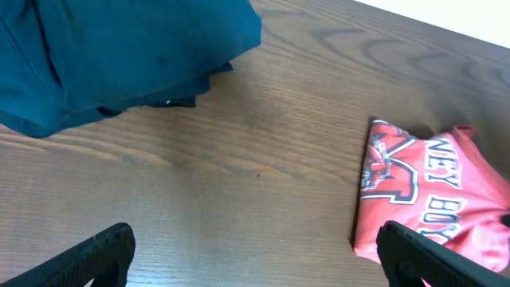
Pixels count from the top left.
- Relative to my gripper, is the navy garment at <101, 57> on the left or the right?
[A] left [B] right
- [A]
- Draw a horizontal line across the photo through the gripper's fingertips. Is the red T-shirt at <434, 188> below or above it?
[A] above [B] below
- [A]
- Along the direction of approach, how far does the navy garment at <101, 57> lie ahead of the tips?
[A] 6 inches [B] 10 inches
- [A]
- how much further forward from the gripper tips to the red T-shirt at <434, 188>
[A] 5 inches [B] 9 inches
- [B]
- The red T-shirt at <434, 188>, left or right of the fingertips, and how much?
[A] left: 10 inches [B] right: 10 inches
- [B]
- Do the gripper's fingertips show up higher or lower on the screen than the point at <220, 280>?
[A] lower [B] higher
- [B]
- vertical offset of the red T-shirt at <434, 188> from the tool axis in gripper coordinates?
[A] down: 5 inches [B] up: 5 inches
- [A]
